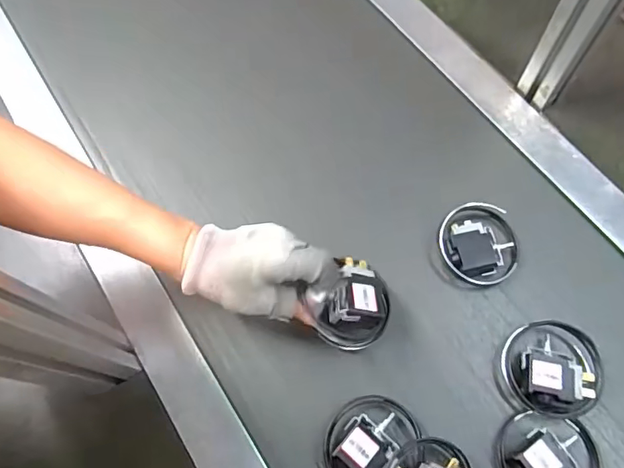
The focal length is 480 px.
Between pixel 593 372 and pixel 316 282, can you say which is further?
pixel 593 372

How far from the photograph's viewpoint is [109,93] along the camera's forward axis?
5.509ft

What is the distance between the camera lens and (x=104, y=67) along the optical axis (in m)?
1.621

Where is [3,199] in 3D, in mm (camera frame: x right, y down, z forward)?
(-209, -23, 334)

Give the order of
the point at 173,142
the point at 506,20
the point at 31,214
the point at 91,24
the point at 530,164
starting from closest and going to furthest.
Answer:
1. the point at 31,214
2. the point at 530,164
3. the point at 506,20
4. the point at 91,24
5. the point at 173,142

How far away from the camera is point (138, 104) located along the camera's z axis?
1.716m

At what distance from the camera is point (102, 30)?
1537 mm

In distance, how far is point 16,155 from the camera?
1.082ft

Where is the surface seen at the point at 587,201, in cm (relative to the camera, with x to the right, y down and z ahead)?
(28.2, -3.4, 47.8)

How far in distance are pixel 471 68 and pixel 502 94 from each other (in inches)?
1.87

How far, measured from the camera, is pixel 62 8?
1486 millimetres

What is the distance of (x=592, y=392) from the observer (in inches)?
15.51

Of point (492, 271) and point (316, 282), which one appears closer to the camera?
point (316, 282)

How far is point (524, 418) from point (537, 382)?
0.135 feet

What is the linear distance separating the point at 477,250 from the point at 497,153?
0.139 meters

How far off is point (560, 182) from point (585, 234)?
0.060 meters

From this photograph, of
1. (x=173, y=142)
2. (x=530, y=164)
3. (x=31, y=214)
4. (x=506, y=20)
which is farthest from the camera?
(x=173, y=142)

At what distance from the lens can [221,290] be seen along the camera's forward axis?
365 millimetres

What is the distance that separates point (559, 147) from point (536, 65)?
0.298ft

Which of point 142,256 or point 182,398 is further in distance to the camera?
point 182,398

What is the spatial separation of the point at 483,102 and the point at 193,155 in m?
1.434

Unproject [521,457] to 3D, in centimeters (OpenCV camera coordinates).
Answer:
(16.6, 17.8, 37.3)

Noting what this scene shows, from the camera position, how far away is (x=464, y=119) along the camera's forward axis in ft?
1.800
